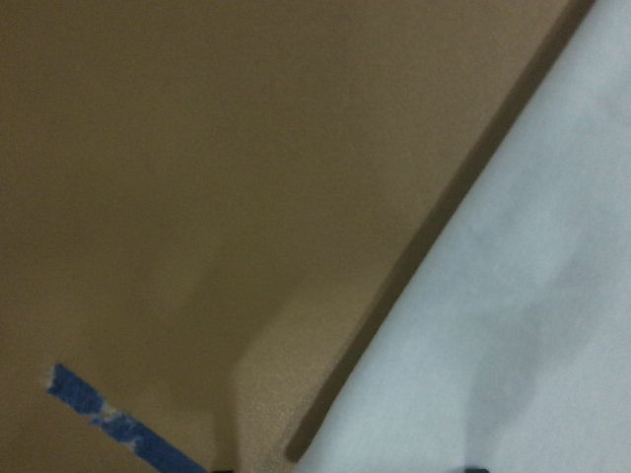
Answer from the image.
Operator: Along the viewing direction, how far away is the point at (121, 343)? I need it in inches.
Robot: 5.6in.
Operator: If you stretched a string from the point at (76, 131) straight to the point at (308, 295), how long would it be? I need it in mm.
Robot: 83mm.
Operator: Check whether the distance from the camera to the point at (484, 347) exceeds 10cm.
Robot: Yes.
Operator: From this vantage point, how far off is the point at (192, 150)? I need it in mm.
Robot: 134mm.
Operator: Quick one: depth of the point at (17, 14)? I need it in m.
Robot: 0.125m.
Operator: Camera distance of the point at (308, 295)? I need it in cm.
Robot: 14.3cm.
